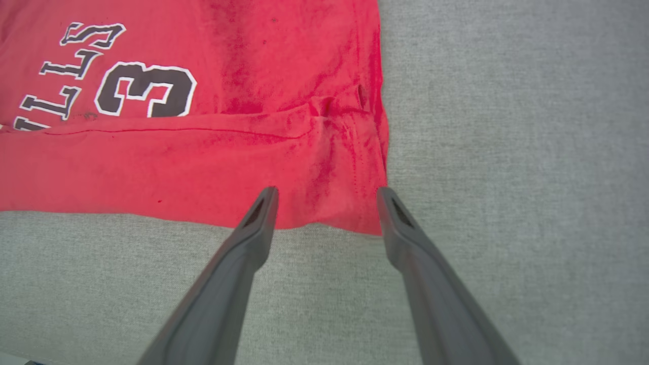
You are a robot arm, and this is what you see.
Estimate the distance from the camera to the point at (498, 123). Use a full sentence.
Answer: The z-distance from the camera to the point at (498, 123) is 14.7 cm.
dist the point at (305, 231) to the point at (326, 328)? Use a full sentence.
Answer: The estimated distance from the point at (326, 328) to the point at (305, 231) is 5.7 cm.
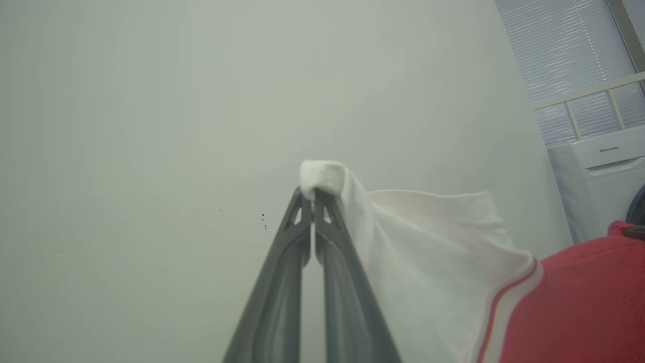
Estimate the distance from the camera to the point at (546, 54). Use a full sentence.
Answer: The z-distance from the camera to the point at (546, 54) is 106.3 cm.
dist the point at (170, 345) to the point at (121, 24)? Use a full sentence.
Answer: The estimated distance from the point at (121, 24) to the point at (170, 345) is 68.8 cm.
